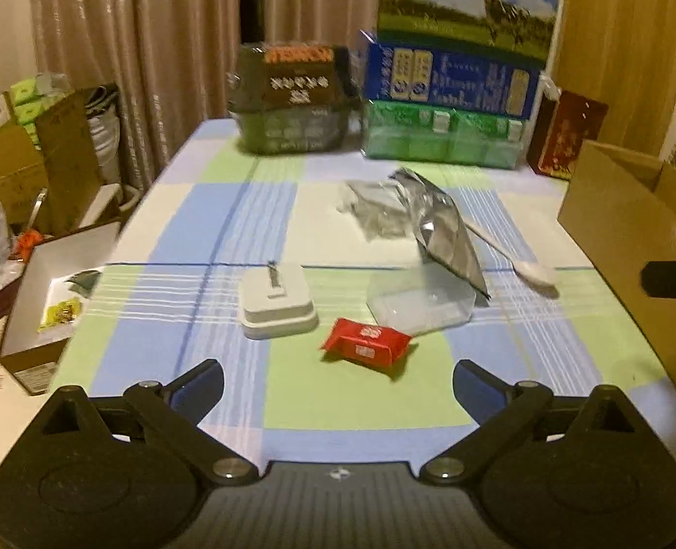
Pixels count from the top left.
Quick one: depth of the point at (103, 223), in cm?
Roughly 65.8 cm from the viewpoint.

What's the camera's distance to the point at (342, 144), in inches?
Its depth is about 22.3 in.

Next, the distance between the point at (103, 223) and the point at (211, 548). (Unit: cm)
Roughly 79.7 cm in a straight line.

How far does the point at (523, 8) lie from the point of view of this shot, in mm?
Approximately 365 mm.

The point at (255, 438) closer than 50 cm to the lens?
Yes.

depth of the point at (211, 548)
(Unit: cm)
Roughly 4.0 cm from the viewpoint.

